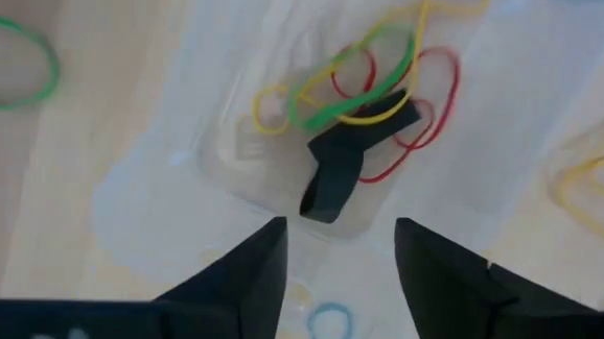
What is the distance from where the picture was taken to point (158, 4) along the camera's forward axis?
7.14 inches

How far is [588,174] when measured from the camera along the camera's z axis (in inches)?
8.11

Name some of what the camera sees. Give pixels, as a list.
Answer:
- dark band (341,170)

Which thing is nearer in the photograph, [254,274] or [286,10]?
[254,274]

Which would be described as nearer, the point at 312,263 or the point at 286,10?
the point at 286,10

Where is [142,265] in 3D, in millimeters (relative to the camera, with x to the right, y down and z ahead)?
(-103, 62, 216)

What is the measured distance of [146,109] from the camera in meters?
0.194

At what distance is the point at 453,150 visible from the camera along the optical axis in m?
0.201

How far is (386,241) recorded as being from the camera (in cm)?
21.4

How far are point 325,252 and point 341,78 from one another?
0.353ft

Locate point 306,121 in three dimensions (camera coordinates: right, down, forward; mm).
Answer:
(3, -27, 195)

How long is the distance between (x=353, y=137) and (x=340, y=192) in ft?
0.098

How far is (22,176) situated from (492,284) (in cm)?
24.9

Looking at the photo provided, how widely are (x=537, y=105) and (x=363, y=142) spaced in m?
0.109

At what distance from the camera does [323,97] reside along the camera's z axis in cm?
19.2

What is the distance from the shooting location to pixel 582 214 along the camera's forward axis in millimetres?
212

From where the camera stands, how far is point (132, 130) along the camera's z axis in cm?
19.7

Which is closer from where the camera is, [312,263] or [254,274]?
[254,274]
